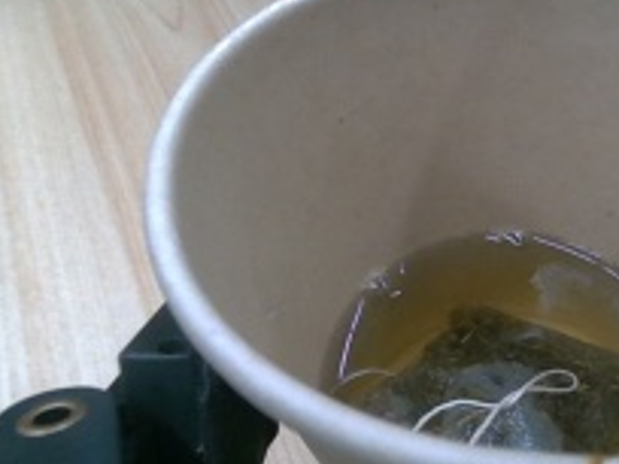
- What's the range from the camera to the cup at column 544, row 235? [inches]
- 4.9 inches, roughly.
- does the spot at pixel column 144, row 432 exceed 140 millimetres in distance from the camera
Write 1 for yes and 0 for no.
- 0
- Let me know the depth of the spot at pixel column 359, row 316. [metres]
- Roughly 0.122 metres.
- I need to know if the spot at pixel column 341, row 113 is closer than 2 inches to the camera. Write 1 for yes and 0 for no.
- 0
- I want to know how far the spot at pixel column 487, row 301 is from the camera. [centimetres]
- It's 12.1 centimetres away.
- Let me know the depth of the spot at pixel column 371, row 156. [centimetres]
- About 10.6 centimetres from the camera.
